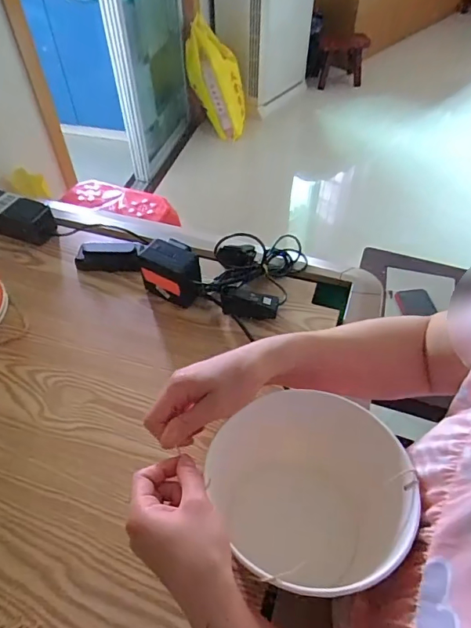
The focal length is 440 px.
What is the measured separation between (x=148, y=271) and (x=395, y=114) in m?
2.34

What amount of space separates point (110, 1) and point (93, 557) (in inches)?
80.91

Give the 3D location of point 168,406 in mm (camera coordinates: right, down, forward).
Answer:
(-57, 79, 366)

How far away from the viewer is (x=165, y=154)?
2201 millimetres

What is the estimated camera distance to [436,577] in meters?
0.29

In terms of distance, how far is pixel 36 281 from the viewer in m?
0.67

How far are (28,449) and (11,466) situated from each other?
0.083ft

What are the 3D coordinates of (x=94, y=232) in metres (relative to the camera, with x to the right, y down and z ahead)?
(-0.240, -0.135, 0.752)

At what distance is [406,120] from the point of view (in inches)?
101.10

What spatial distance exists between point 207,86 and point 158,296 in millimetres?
1849

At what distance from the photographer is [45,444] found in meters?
0.50

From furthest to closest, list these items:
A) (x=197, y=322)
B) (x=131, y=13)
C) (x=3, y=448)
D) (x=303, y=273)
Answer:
(x=131, y=13) > (x=303, y=273) > (x=197, y=322) > (x=3, y=448)

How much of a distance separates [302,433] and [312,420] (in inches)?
0.77

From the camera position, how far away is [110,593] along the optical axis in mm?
400

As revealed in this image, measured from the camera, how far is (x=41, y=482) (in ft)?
1.54

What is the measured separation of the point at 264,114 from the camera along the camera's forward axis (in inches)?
95.10

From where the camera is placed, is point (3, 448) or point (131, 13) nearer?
point (3, 448)

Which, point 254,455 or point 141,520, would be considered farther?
point 254,455

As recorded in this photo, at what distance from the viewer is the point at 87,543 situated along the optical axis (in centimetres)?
42.7

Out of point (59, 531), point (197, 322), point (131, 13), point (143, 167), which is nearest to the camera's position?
point (59, 531)

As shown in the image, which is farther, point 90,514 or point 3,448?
point 3,448

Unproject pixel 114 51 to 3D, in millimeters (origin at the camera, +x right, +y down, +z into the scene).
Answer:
(-515, -1092, 1920)

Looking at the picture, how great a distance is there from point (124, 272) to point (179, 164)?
1.95m
